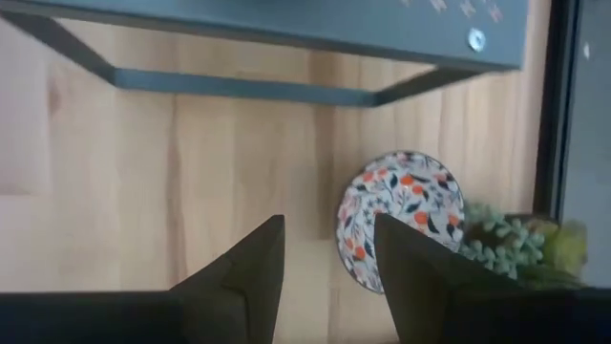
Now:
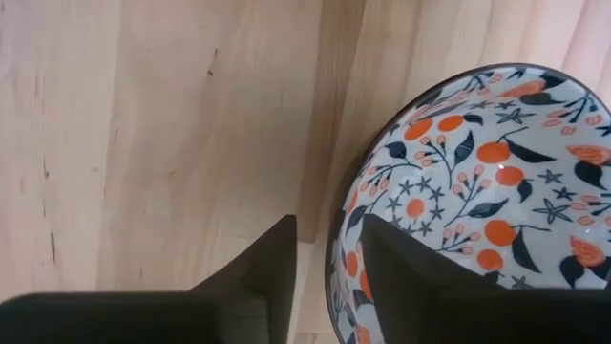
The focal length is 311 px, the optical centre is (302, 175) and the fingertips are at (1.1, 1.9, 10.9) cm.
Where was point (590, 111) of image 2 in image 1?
[430, 161]
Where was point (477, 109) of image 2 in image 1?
[390, 165]
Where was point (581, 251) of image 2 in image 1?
[451, 219]
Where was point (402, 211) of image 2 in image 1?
[371, 216]
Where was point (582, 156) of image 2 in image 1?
[438, 178]
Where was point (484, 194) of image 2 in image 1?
[410, 200]
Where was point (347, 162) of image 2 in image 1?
[339, 196]
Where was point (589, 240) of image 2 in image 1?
[453, 214]
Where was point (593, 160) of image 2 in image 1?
[442, 179]
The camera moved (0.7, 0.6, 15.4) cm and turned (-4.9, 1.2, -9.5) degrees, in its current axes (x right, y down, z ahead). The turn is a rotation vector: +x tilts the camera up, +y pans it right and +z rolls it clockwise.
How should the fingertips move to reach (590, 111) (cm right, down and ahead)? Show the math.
Match in image 1: (430, 161)
Lens distortion: small
With the camera's turn undone = (430, 161) rotated by (4.9, -1.2, 9.5) degrees = (426, 155)
Shift in x = 426 - 590 = -164 px
Pixels from centre = 426 - 302 = 124 px
Depth = (focal length * move right - pixels from centre * move ahead) / shift = (311 * 0.7 - 124 * 15.4) / (-164) = (217.7 - 1909.6) / (-164) = -1691.9 / (-164) = 10.3 cm
Right of the camera ~ 9.7 cm
Down from the camera ~ -2.1 cm
From the fingertips = (right, down, depth) - fingertips = (9.7, -2.1, 10.3) - (1.1, 1.9, 10.9) = (8.6, -4.0, -0.6) cm
Would the fingertips close on that exact spot? no
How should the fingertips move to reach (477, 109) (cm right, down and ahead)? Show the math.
Match in image 1: (390, 165)
Lens distortion: small
With the camera's turn undone = (390, 165) rotated by (4.9, -1.2, 9.5) degrees = (386, 153)
Shift in x = 386 - 477 = -91 px
Pixels from centre = 386 - 302 = 84 px
Depth = (focal length * move right - pixels from centre * move ahead) / shift = (311 * 0.7 - 84 * 15.4) / (-91) = (217.7 - 1293.6) / (-91) = -1075.9 / (-91) = 11.8 cm
Right of the camera = (x - centre x) * depth / focal length = (477 - 302) * 11.8 / 311 = 6.6 cm
Down from the camera = (y - centre y) * depth / focal length = (109 - 175) * 11.8 / 311 = -2.5 cm
From the fingertips = (right, down, depth) - fingertips = (6.6, -2.5, 11.8) - (1.1, 1.9, 10.9) = (5.5, -4.4, 0.9) cm
Would the fingertips close on that exact spot? no
